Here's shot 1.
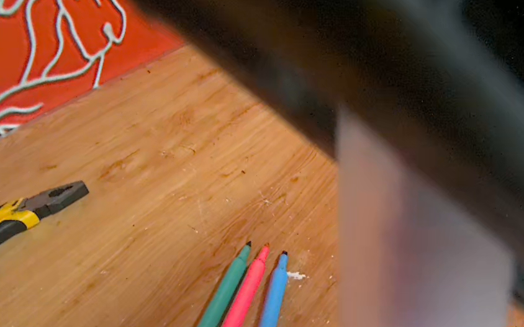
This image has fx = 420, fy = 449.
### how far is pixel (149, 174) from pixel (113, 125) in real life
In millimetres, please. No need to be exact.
112 millimeters.

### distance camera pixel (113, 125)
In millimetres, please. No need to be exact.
637 millimeters.

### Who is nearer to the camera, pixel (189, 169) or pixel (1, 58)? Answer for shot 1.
Pixel (189, 169).

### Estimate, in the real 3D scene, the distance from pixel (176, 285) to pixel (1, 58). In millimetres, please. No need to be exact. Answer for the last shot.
386 millimeters.

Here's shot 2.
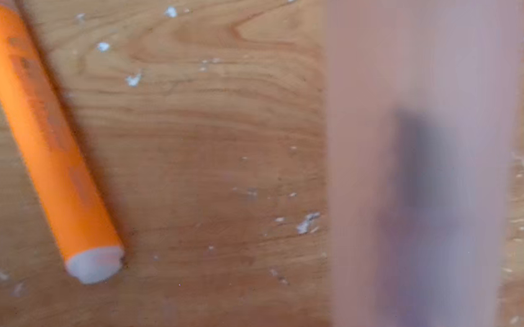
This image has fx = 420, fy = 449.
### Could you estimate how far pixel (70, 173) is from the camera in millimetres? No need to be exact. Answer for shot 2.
158 millimeters.

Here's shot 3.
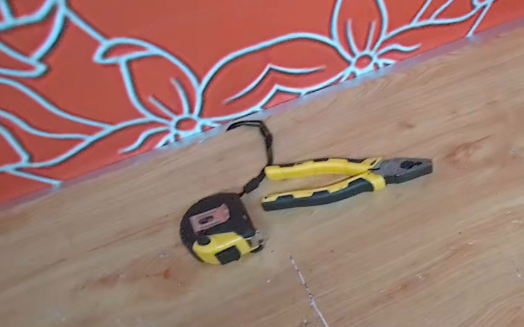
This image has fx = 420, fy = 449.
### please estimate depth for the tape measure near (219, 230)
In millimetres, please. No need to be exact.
407 millimeters.

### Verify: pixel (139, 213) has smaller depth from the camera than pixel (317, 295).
No.

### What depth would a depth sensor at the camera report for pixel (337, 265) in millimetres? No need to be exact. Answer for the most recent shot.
380 millimeters.

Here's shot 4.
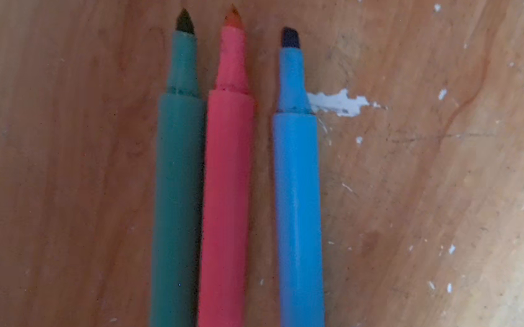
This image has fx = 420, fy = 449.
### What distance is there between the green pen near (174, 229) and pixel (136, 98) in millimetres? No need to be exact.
52 millimeters.

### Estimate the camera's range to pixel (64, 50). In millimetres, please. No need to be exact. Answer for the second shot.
189 millimeters.

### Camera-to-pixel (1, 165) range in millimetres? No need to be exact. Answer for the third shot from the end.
180 millimeters.

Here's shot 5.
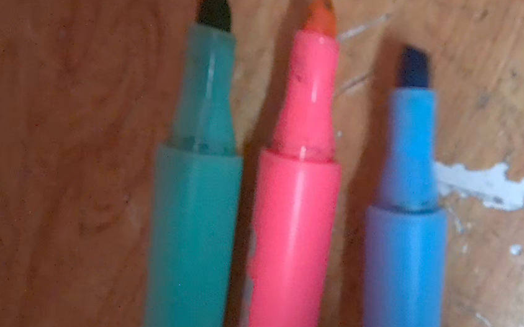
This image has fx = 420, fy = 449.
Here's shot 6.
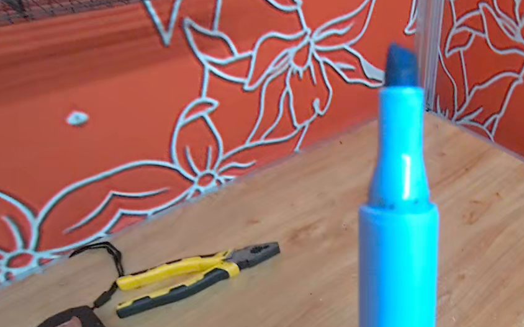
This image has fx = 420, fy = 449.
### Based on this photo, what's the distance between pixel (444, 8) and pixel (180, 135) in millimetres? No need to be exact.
502 millimeters.

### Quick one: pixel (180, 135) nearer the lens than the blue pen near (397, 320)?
No.

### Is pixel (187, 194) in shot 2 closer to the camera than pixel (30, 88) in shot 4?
Yes.

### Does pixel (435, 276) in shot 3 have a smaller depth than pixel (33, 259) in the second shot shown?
No.

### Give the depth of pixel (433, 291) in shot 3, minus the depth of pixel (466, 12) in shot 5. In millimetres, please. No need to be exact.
258 millimeters.

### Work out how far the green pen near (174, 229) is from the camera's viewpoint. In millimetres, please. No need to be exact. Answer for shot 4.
163 millimeters.

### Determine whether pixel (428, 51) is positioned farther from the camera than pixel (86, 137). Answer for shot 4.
No.

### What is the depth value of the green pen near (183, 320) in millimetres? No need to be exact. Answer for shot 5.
85 millimeters.

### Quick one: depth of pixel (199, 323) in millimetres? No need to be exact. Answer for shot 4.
158 millimeters.

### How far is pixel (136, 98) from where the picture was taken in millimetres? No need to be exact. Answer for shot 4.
184 millimeters.

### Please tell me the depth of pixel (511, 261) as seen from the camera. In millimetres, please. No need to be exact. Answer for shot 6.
441 millimeters.

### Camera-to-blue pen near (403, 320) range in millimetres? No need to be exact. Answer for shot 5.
69 millimeters.

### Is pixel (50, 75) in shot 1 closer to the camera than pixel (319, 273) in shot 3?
No.

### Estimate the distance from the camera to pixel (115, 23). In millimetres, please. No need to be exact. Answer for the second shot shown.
187 millimeters.

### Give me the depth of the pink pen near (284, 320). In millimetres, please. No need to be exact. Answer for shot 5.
79 millimeters.

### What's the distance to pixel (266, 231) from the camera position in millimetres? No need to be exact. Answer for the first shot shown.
466 millimeters.

